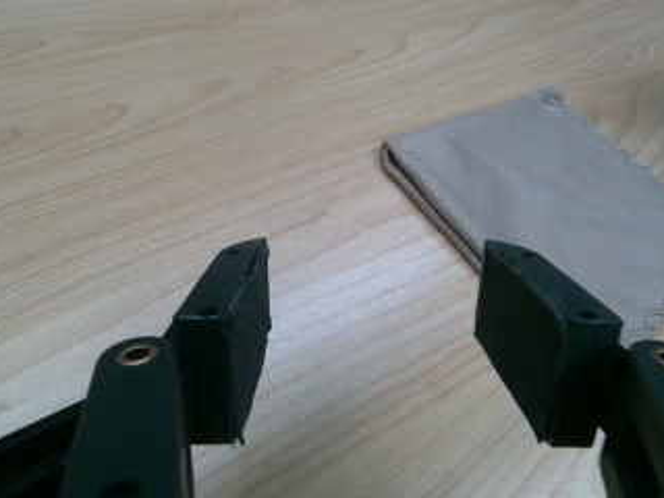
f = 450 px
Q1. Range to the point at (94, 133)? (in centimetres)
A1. 19.0

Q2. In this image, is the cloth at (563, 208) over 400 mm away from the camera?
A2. no

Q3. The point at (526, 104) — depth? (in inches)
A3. 9.6

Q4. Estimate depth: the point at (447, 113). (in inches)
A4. 9.3

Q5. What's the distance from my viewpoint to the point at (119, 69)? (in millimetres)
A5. 218

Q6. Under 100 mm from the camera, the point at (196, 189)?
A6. no

